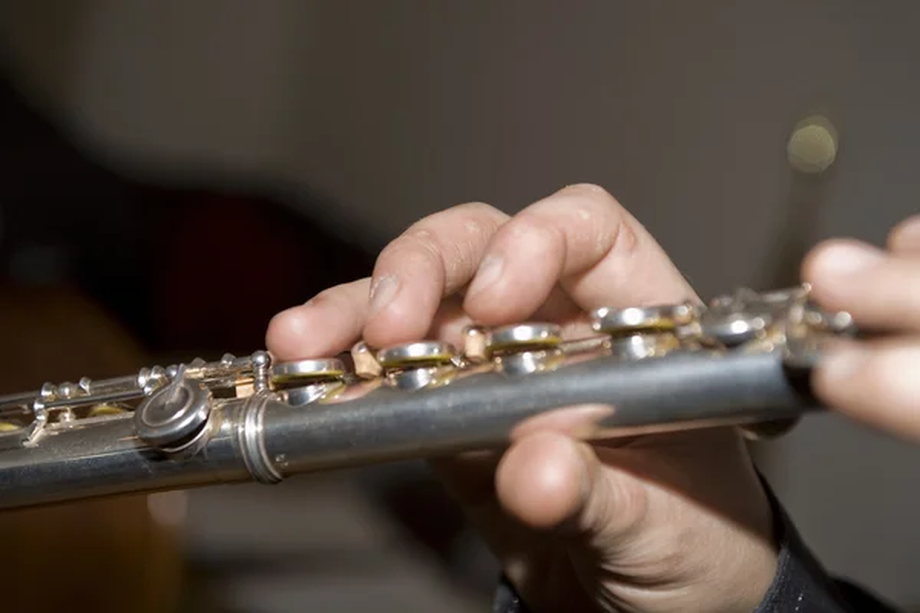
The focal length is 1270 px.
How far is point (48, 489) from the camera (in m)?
0.355
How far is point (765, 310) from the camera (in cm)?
30.2
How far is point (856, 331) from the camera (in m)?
0.280
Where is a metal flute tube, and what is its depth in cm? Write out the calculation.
Pixel: (534, 399)
Edges: (267, 440), (805, 385)
Apparent size = sqrt((805 - 267)^2 + (440 - 385)^2) = 541 px
Physical size: about 13.5 cm
Depth = focal length * physical size / apparent size = 1270 * 13.5 / 541 = 31.7 cm
